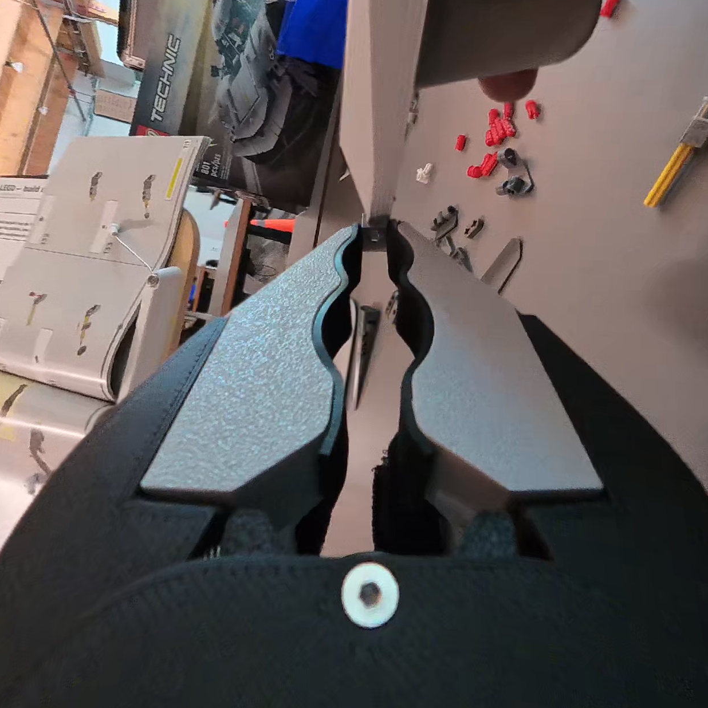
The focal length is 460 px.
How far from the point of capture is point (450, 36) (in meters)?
0.094

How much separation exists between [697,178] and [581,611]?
0.162 m

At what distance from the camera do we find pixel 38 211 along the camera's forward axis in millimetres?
477

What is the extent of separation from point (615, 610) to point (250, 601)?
0.038 meters

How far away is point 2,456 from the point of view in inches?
17.69

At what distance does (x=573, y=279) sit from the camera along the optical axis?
0.196m

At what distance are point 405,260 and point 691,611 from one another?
82 mm

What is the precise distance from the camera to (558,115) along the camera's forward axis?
0.690ft

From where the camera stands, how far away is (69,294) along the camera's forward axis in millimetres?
429

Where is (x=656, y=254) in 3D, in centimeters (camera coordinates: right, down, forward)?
(11.2, -3.8, 16.0)

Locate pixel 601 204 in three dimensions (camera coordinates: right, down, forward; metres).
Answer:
(0.107, -0.066, 0.184)

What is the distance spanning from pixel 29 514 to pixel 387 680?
50 millimetres

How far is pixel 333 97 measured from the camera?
654 mm

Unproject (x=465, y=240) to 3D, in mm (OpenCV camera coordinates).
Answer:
(71, -74, 278)

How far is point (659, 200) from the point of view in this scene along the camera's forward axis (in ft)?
0.512

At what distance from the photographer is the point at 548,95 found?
21.9 cm
